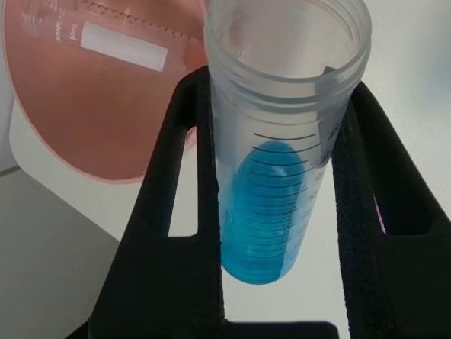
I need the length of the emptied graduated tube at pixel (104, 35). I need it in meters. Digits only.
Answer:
0.102
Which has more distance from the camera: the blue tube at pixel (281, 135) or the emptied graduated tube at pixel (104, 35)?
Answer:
emptied graduated tube
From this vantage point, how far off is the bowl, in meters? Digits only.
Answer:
0.305
